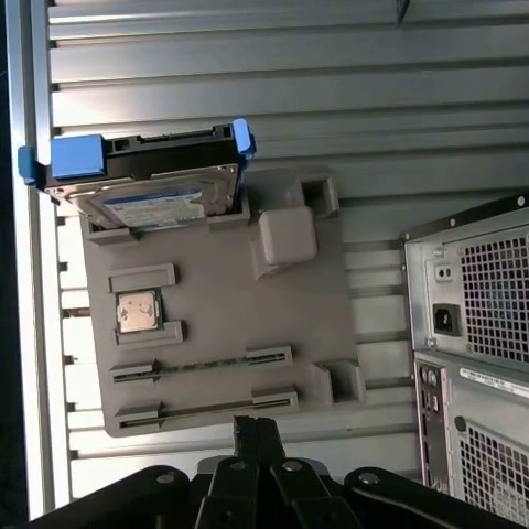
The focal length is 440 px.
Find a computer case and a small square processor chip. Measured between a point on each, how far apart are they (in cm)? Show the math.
Computer case: pixel (492, 332), depth ~ 28.5 cm
Small square processor chip: pixel (140, 312), depth ~ 35.5 cm
Gap across the image ~ 24.5 cm
Depth gap = 35.5 - 28.5 = 7.0 cm
Total distance = sqrt(gap across the image**2 + depth gap**2) = sqrt(24.5**2 + 7.0**2) = 25.5 cm
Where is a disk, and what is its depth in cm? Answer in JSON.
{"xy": [151, 182], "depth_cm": 22.9}
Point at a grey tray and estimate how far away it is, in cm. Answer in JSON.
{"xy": [315, 320], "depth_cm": 36.7}
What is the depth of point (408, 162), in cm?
38.3
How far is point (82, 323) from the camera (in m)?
0.369
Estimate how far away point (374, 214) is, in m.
0.380
